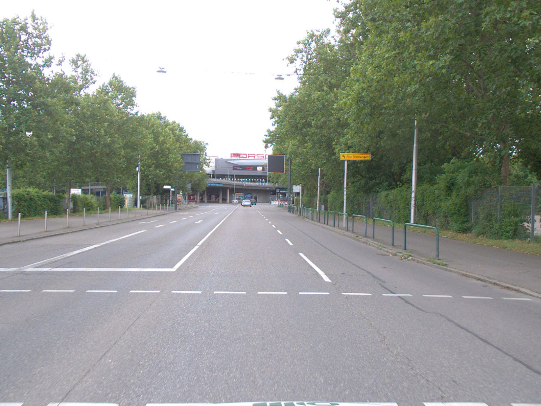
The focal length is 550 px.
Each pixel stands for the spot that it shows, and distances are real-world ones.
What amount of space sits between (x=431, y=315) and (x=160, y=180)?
206 ft

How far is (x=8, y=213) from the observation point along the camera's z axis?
28.9 metres

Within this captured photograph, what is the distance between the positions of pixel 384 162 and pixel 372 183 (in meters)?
1.75

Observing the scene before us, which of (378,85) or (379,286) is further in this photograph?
(378,85)

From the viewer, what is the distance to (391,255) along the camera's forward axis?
54.5ft

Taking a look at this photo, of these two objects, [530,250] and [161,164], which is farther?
[161,164]

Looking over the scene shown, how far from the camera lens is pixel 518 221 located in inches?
800

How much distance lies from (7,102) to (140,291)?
2209 centimetres

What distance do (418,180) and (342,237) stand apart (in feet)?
37.2

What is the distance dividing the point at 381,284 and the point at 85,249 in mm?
9872

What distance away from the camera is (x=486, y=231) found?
73.9 feet

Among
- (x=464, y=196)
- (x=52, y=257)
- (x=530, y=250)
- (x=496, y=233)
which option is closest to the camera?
(x=52, y=257)

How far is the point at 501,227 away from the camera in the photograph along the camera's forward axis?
2089cm

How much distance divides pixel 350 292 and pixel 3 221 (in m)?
23.5

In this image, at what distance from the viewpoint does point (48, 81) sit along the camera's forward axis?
28360 mm

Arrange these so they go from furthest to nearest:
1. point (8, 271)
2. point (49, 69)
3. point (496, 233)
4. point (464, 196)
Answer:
1. point (49, 69)
2. point (464, 196)
3. point (496, 233)
4. point (8, 271)

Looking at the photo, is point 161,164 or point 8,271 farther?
point 161,164

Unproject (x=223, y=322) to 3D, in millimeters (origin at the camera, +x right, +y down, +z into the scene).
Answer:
(-592, 1434, 6887)

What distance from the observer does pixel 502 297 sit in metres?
9.47

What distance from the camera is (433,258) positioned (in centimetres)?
1469

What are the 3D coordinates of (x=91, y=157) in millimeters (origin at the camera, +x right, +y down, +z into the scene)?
(-13046, -3132, 39707)

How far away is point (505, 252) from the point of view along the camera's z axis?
648 inches

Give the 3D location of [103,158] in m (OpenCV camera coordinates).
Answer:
(-12.55, -3.18, 40.87)
